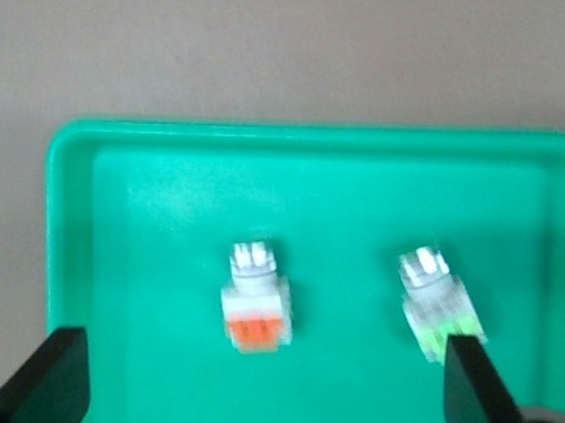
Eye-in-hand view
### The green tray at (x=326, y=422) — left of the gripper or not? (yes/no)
No.

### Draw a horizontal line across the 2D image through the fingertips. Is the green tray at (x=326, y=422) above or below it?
In the 2D image, the green tray at (x=326, y=422) is below the fingertips.

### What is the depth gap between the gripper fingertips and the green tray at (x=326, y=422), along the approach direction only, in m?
Still 0.214m.

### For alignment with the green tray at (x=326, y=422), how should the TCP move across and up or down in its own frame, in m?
Move the gripper 0.023m to the right and 0.140m down.

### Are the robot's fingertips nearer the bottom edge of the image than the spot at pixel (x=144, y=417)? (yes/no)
No.

